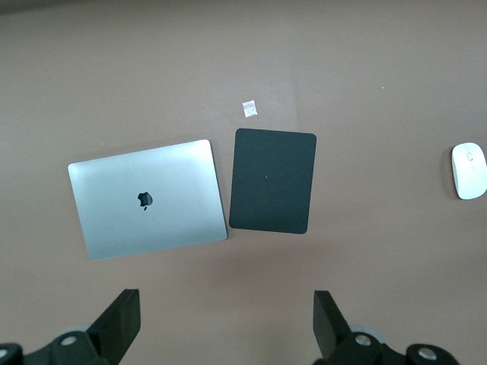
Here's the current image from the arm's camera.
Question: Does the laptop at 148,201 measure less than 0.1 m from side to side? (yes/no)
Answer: No

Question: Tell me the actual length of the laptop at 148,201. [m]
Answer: 0.298

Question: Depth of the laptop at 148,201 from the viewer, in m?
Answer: 0.600

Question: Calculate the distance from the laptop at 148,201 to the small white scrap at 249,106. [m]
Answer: 0.280

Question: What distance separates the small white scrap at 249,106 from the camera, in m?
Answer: 0.583

